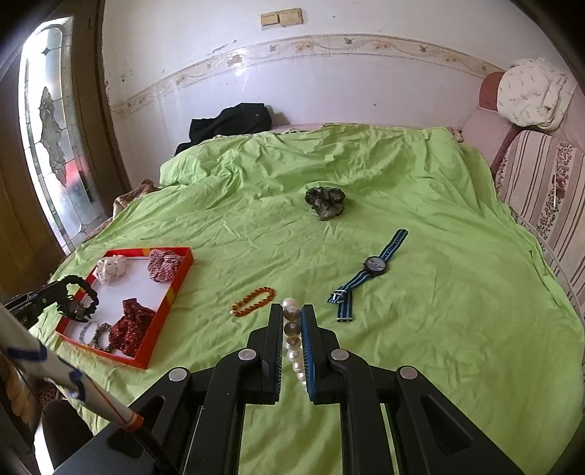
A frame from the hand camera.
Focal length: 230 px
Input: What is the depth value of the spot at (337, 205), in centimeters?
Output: 50 cm
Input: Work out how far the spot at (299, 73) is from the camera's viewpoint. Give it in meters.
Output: 0.67 m
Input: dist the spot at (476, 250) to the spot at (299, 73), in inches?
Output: 33 in
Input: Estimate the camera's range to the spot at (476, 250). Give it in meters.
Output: 0.34 m
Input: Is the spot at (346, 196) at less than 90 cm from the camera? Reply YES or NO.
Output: YES
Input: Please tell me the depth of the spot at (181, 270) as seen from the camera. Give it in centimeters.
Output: 39 cm
